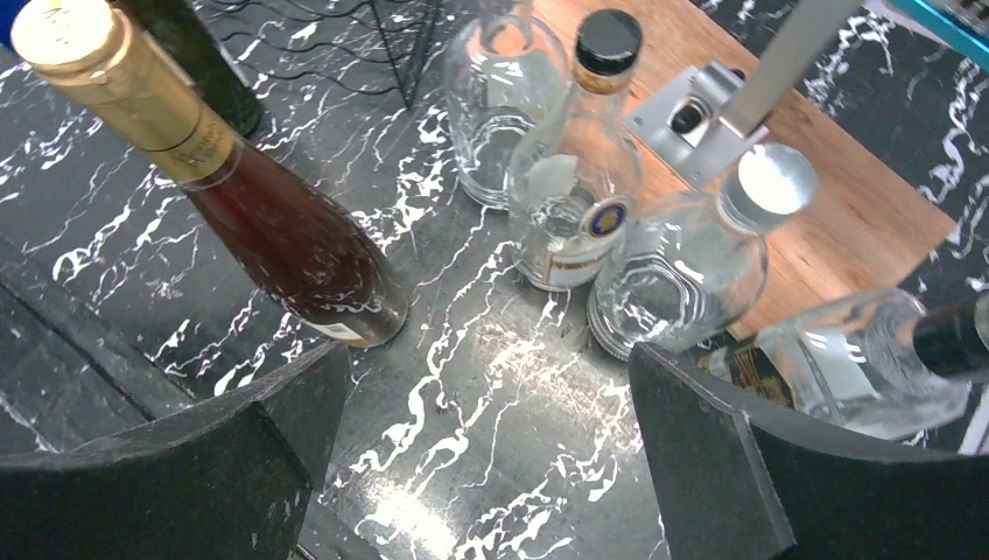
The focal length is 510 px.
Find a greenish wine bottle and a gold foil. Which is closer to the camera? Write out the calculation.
Greenish wine bottle: pixel (180, 29), depth ≈ 38.4 cm
Gold foil: pixel (114, 78), depth ≈ 14.4 cm
Depths: 14.4 < 38.4
Closer to the camera: gold foil
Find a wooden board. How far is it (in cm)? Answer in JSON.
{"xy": [849, 247], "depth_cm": 44.0}
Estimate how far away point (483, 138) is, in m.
0.372
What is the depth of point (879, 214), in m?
0.451
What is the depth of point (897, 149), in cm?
48.1
